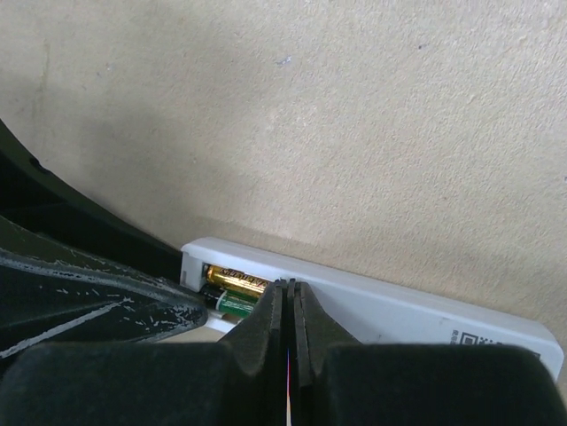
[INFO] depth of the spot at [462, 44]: 139 mm.
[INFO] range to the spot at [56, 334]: 131 mm.
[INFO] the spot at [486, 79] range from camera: 138 mm.
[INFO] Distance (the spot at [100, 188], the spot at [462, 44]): 180 mm.
